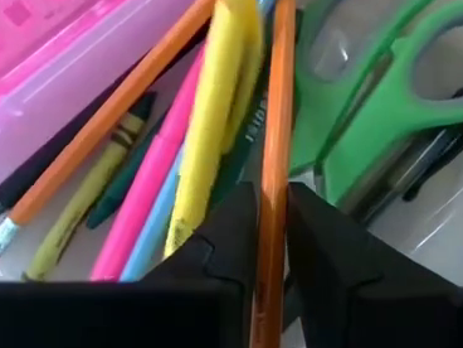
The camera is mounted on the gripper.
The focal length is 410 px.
Tell me the sideways offset of the pink marker at pixel (x=162, y=155) relative to the end effector. (Unit: cm) Roughly is fine.
Left 3 cm.
The yellow pen at pixel (x=215, y=92) closer than 2.2 cm to the fingertips? True or false?
False.
Check the wrist cam and decide if the hand goes up or down to aim at the orange pencil at pixel (x=276, y=130).
Up.
